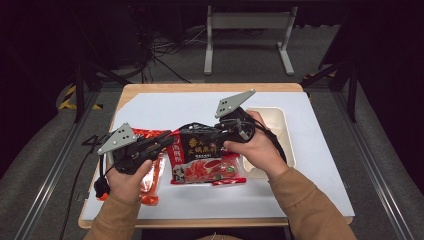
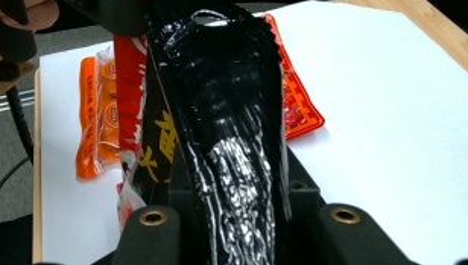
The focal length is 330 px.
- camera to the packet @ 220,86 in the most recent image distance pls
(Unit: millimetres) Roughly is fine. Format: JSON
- {"result_mm": 82}
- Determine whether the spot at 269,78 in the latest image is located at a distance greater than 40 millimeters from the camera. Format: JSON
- {"result": true}
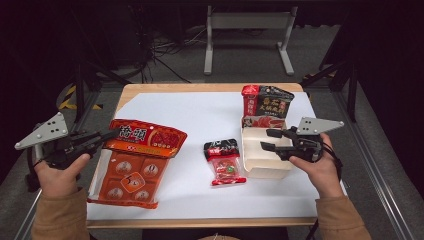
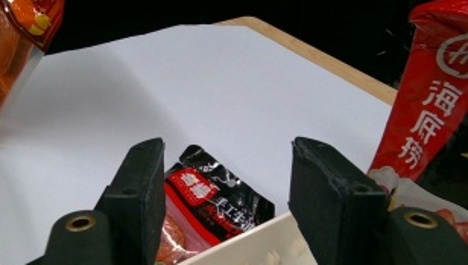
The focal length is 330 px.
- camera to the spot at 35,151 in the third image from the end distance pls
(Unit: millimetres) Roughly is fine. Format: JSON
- {"result_mm": 331}
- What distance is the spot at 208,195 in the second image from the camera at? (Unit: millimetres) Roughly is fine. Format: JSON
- {"result_mm": 70}
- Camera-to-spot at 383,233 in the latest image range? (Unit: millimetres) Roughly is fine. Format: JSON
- {"result_mm": 74}
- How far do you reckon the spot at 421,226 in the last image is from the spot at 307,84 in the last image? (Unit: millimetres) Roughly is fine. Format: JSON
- {"result_mm": 435}
